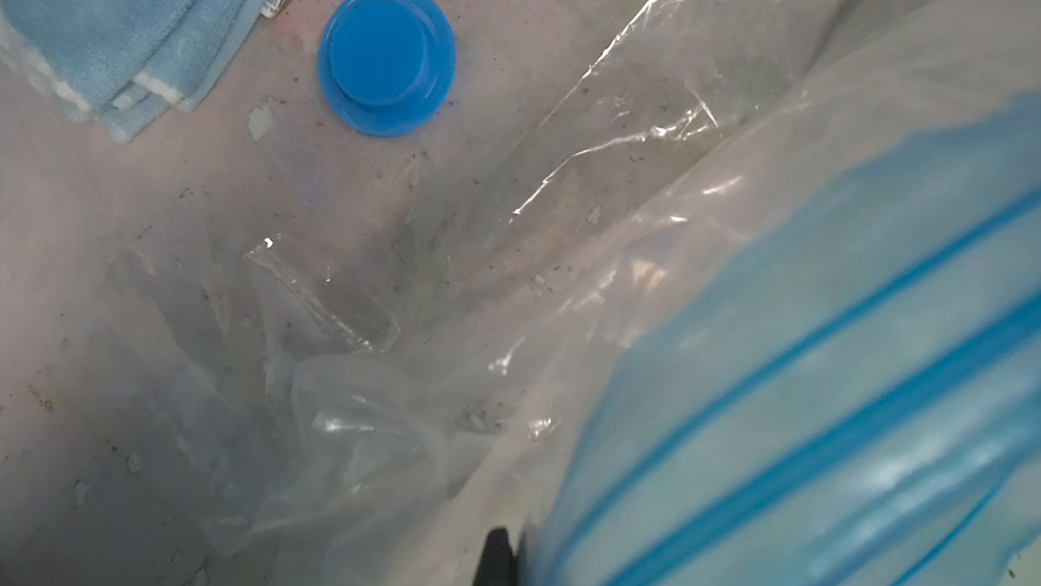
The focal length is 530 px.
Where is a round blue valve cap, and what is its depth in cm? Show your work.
Position in the image: (386, 60)
Edge pixels: (321, 38), (452, 81)
Span in the image = √((452 - 321)² + (81 - 38)²) = 138 px
True span ≈ 4.8 cm
Depth = focal length × true span / span in the image = 530 × 4.8 / 138 = 18.4 cm
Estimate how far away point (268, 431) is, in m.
0.19
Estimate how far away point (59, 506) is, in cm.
19.2
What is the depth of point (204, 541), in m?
0.19
